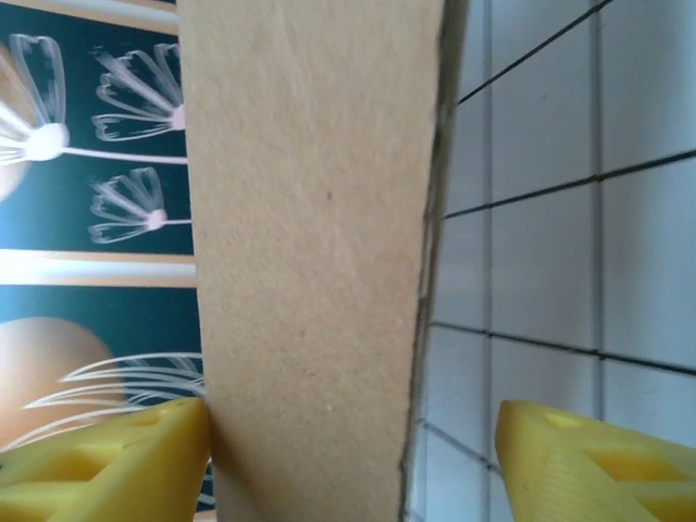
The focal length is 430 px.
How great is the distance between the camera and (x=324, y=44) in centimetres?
6.6

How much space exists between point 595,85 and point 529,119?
0.174 feet

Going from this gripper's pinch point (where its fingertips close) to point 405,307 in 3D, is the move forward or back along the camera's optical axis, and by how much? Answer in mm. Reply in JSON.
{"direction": "back", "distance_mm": 23}

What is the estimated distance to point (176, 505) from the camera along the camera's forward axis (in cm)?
7.8

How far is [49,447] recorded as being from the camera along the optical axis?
69mm

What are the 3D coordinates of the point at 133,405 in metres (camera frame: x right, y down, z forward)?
(-0.281, 0.187, 0.563)

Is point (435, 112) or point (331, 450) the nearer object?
point (435, 112)

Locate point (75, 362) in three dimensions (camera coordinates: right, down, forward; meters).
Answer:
(-0.345, 0.127, 0.544)

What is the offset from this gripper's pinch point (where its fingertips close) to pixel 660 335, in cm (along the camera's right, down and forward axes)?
(15.1, 0.1, 11.2)

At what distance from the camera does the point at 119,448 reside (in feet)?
0.231

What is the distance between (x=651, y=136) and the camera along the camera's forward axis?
0.213 meters

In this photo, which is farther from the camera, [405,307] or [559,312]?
[559,312]

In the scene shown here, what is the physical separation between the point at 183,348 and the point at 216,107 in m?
0.562

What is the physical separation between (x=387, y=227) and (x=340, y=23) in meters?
0.032

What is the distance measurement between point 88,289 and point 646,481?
61.7 centimetres

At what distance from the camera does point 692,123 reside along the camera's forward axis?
0.196m

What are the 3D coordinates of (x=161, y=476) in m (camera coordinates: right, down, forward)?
(-0.031, 0.036, 0.072)

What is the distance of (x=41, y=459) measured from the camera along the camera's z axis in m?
0.066

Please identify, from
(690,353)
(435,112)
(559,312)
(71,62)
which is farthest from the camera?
(71,62)

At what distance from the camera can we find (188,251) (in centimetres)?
59.0

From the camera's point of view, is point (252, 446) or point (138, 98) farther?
point (138, 98)

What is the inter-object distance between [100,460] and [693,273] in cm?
23.5

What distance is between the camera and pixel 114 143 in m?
0.566

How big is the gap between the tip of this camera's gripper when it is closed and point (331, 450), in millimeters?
12

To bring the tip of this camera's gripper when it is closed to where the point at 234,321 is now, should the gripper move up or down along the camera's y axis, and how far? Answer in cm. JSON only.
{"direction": "up", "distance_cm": 2.2}

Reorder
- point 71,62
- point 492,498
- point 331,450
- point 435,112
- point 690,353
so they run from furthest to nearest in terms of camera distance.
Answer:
point 71,62 > point 492,498 > point 690,353 > point 331,450 > point 435,112
